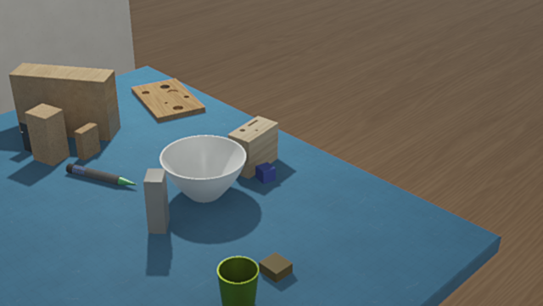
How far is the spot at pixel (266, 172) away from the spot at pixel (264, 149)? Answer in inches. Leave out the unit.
1.9
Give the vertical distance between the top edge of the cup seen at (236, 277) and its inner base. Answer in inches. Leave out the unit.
2.1
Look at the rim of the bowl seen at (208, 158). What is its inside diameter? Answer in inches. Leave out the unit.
4.8
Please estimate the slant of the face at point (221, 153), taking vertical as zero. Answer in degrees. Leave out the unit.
27
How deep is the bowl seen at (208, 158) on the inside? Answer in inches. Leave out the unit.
2.5
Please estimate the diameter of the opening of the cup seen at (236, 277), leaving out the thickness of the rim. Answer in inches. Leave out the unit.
1.8
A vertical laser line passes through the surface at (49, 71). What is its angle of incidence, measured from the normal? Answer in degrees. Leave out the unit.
0
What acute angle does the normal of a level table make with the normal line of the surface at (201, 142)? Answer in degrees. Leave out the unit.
72
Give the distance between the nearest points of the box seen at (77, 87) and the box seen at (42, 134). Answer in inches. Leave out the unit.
1.8
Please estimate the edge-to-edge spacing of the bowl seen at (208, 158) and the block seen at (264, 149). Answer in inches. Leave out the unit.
0.4
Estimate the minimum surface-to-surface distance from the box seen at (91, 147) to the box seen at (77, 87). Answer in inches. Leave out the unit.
1.1
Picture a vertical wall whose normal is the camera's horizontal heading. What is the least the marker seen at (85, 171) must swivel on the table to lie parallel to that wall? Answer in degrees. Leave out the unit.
22
